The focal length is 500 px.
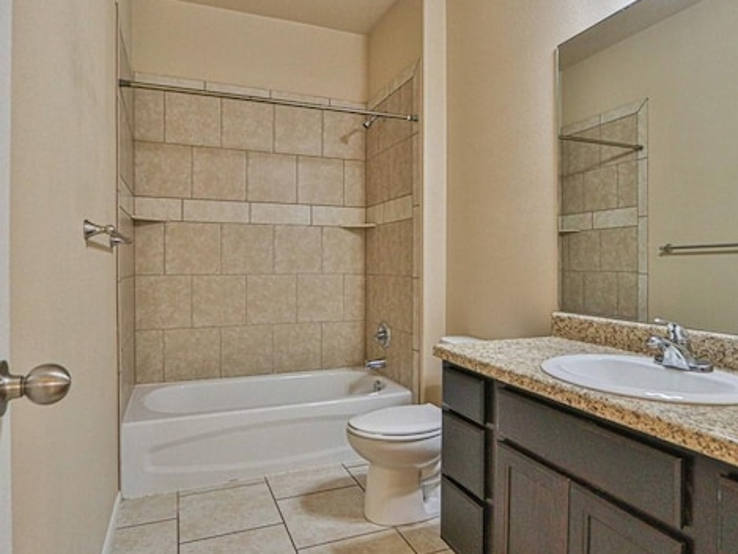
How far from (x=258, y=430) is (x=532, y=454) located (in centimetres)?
163

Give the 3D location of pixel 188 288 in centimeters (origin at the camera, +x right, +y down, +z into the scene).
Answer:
(-112, 7, 313)

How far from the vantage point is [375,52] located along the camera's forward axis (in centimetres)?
334

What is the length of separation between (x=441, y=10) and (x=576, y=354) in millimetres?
2067

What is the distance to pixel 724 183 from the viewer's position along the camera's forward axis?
1.37 m

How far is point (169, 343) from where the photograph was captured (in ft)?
10.2

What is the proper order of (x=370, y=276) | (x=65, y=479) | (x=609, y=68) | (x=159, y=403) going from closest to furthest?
(x=65, y=479) < (x=609, y=68) < (x=159, y=403) < (x=370, y=276)

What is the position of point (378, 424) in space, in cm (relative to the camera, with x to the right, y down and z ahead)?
(4, 61, 210)

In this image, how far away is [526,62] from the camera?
2.06m

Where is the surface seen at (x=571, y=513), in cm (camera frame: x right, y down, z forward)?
(49, 57, 120)

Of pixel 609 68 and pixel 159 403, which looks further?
pixel 159 403

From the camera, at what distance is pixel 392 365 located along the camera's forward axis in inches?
122

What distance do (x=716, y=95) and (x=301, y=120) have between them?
250 centimetres

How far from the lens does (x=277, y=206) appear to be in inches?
130

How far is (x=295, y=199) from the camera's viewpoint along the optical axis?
3337mm

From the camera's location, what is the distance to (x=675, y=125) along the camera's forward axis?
149cm

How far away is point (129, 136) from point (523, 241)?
2.21m

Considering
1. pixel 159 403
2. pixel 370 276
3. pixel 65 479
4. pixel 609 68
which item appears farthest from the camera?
pixel 370 276

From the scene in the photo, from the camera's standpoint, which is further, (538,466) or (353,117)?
(353,117)

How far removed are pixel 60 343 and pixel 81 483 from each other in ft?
1.63

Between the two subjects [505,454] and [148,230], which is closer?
[505,454]

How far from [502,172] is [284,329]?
71.7 inches

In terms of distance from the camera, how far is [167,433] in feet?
7.99
